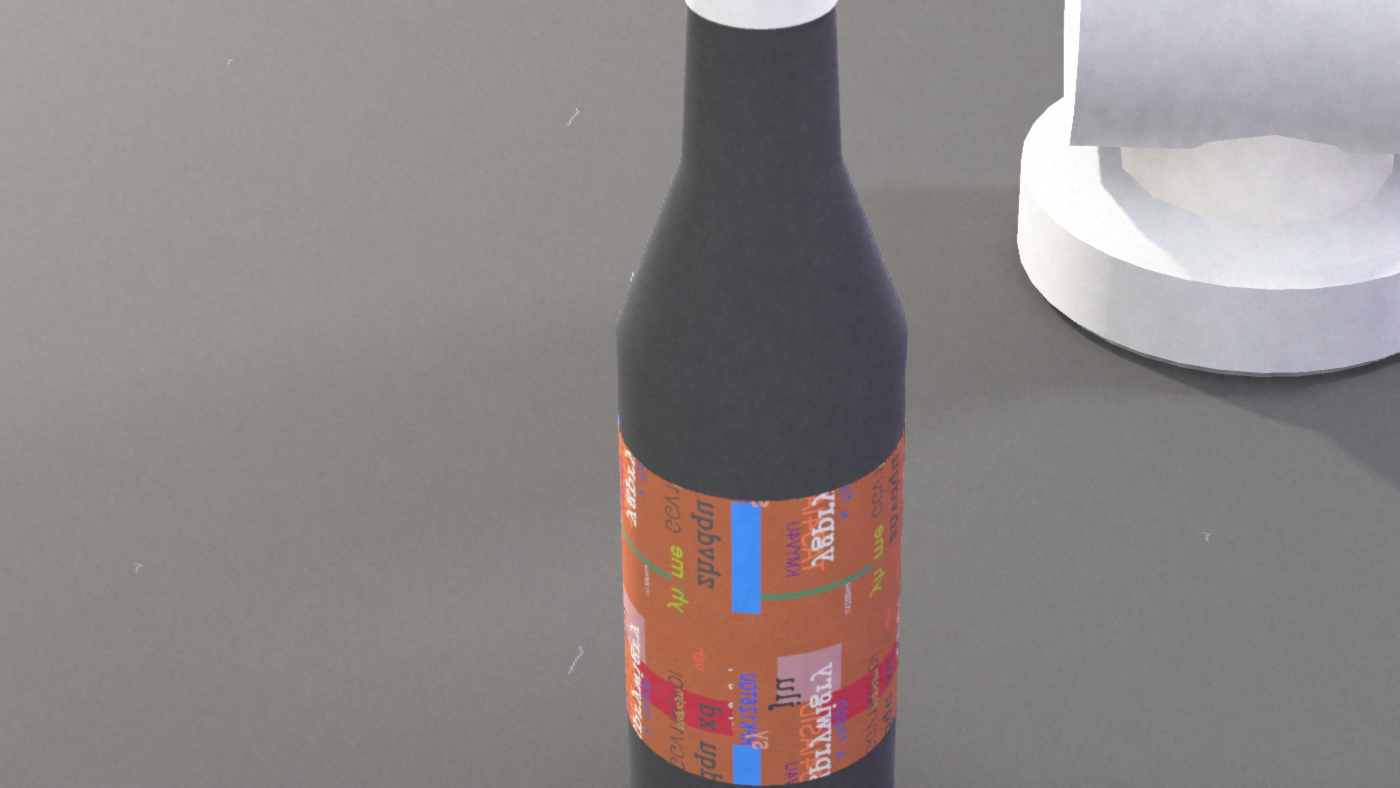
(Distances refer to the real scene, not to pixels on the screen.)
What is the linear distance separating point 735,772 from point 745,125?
15.1 centimetres

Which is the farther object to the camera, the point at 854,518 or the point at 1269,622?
the point at 1269,622

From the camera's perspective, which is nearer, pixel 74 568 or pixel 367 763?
pixel 367 763

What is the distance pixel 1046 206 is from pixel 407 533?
208 millimetres

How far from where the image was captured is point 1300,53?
85.8 centimetres

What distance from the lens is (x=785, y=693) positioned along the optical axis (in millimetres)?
686

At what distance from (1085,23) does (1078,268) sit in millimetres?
80

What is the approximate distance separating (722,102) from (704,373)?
0.183ft

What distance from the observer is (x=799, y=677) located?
0.685 m

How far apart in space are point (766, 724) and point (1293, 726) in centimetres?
15.4

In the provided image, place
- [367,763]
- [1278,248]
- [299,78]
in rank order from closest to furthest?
1. [367,763]
2. [1278,248]
3. [299,78]

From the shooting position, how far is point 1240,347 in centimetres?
89.2

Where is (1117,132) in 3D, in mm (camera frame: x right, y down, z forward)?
(114, -71, 889)

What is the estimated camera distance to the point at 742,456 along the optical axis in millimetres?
652

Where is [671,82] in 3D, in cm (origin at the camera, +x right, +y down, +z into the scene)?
(-0.9, -10.0, 104.7)

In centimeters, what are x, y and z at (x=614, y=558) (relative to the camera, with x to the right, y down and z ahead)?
(-2.2, 4.2, 83.5)

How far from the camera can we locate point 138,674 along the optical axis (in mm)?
798

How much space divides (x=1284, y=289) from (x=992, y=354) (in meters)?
0.084

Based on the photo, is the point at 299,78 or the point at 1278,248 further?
the point at 299,78

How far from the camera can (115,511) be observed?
854mm

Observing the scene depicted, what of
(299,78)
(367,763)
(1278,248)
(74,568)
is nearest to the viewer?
(367,763)

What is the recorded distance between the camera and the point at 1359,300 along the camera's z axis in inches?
34.91

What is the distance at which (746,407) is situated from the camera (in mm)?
646
